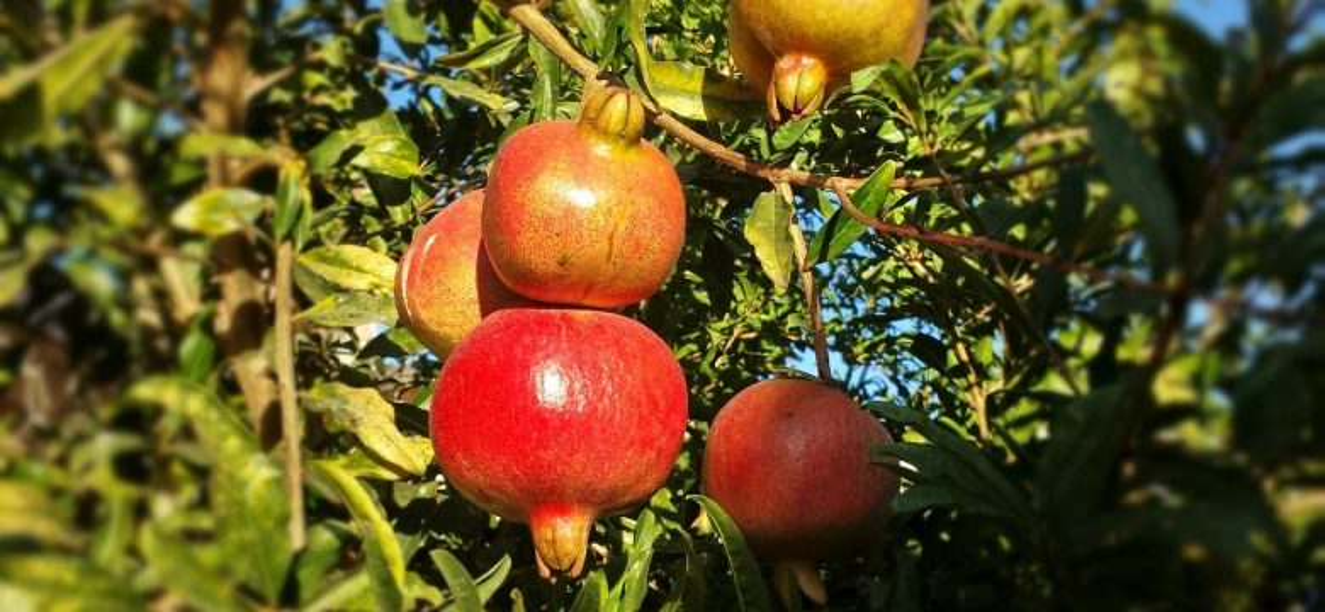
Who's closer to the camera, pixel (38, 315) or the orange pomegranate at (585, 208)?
pixel (38, 315)
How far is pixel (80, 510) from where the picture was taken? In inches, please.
16.6 inches
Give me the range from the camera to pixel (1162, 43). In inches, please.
17.3 inches
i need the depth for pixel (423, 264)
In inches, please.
27.6 inches
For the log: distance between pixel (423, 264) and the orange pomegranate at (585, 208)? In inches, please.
3.9 inches
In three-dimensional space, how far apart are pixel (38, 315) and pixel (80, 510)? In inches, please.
2.0 inches
